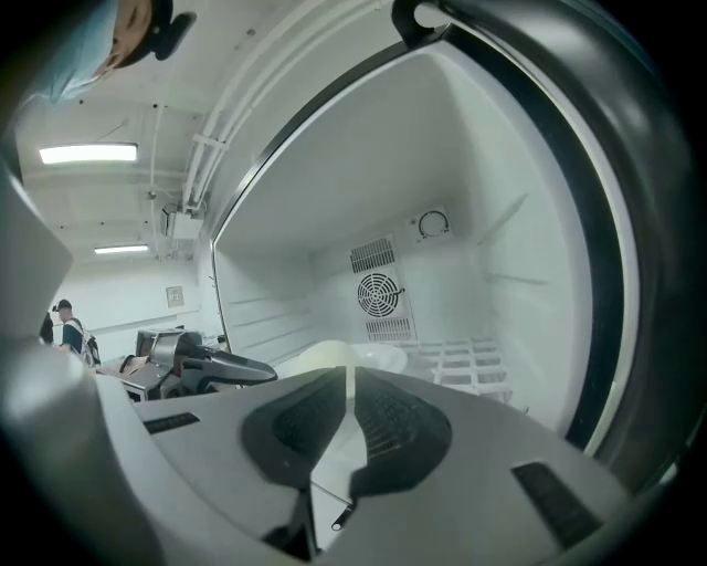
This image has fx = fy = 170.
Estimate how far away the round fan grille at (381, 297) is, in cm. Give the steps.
Physical size ≈ 7.9 cm
Endpoints: (359, 285), (397, 305)
Apparent size = √((397 − 359)² + (305 − 285)²) = 43 px
Distance from the camera = focal length × physical size ÷ apparent size = 170 × 7.9 ÷ 43 = 31.2 cm
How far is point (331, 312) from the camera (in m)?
0.371
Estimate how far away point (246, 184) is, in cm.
15.0
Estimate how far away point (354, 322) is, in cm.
33.9
